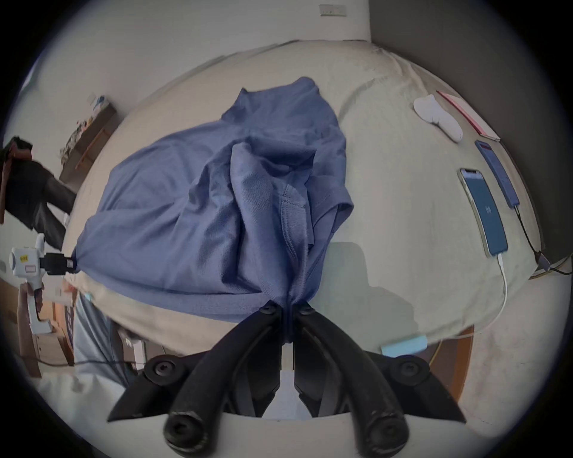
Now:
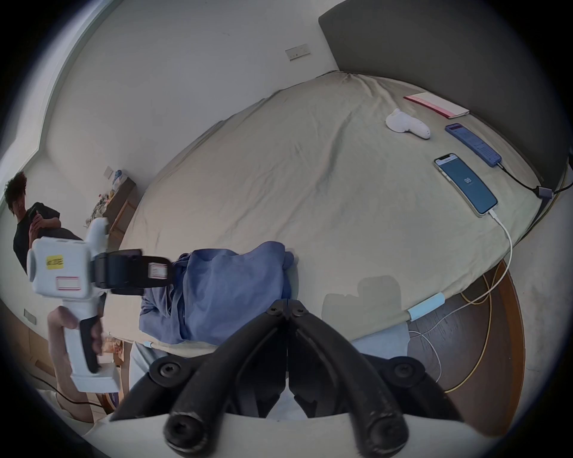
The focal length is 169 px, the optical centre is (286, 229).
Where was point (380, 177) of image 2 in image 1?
[395, 161]
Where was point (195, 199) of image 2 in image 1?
[161, 134]
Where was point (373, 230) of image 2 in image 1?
[371, 228]
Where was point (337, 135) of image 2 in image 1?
[351, 95]
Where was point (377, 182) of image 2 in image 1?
[390, 164]
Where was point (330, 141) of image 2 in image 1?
[340, 98]
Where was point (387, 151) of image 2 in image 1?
[408, 133]
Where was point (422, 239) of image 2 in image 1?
[426, 262]
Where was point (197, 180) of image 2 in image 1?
[172, 112]
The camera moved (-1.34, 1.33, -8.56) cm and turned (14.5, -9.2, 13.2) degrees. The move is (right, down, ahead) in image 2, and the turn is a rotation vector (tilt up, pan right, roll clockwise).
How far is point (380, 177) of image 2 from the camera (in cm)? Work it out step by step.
Same point in image 1: (395, 161)
Lens distortion: too large to triangulate
Depth by eye ≈ 27.5 cm
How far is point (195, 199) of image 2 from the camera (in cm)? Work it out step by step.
Same point in image 1: (161, 134)
Lens distortion: too large to triangulate
Depth by eye ≈ 53.5 cm
